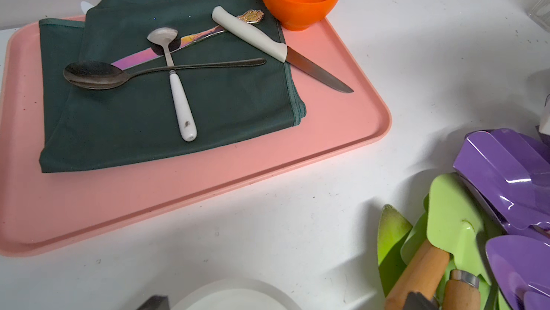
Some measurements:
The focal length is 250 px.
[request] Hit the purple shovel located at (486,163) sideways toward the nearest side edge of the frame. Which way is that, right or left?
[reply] right
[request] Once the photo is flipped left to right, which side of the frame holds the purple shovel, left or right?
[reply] left
